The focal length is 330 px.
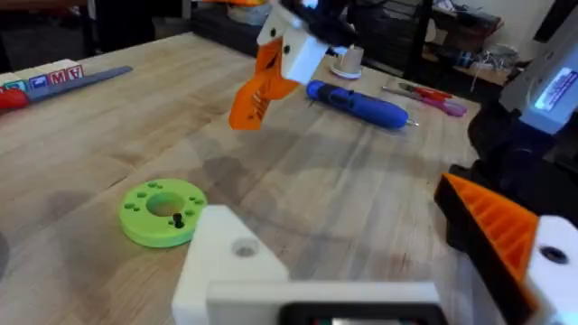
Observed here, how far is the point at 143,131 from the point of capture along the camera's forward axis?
48.1cm

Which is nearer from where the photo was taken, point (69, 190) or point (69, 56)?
point (69, 190)

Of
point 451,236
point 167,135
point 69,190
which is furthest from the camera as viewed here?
point 167,135

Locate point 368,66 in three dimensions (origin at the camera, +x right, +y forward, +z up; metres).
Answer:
(0.445, 1.775, 0.537)

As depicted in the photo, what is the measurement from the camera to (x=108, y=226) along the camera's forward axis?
1.104 feet

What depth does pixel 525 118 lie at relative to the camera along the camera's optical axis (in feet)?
1.223

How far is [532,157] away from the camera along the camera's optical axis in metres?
0.395

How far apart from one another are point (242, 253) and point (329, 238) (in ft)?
0.890

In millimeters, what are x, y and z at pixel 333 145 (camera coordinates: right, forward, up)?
(79, 549, 34)

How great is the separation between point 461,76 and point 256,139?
1.772 meters

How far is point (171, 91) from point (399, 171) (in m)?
0.421

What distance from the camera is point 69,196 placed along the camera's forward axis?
358mm

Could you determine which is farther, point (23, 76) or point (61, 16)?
point (61, 16)

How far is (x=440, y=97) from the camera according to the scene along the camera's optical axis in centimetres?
79.6

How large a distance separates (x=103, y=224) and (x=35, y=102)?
0.934 feet

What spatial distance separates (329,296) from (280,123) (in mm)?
500

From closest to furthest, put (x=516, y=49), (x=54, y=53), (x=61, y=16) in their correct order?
(x=516, y=49) < (x=54, y=53) < (x=61, y=16)

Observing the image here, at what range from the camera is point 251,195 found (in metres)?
0.413

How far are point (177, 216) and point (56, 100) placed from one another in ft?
1.100

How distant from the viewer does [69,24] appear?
3.101 metres

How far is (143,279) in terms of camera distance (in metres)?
0.296

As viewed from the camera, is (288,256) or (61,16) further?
(61,16)

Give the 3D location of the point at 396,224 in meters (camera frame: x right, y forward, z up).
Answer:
(0.140, 0.420, -0.075)
